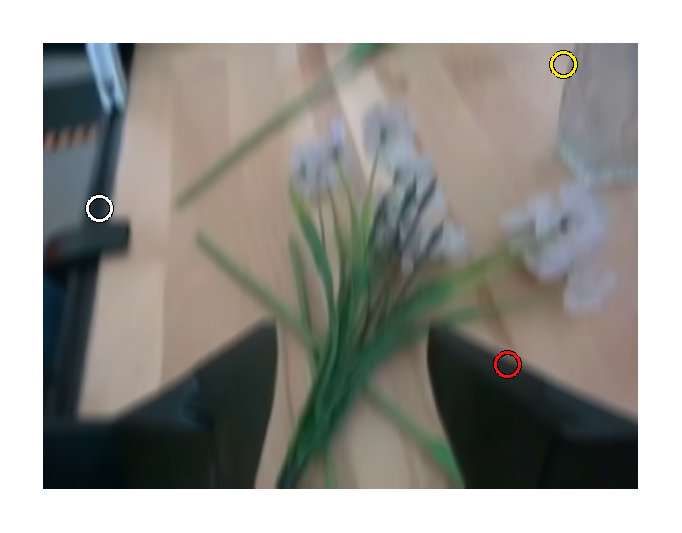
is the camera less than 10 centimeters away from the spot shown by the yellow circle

Nope.

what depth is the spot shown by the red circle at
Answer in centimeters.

About 8.2 centimeters.

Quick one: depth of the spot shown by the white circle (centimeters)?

About 27.8 centimeters.

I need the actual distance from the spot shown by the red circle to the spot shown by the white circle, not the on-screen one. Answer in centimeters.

About 29.1 centimeters.

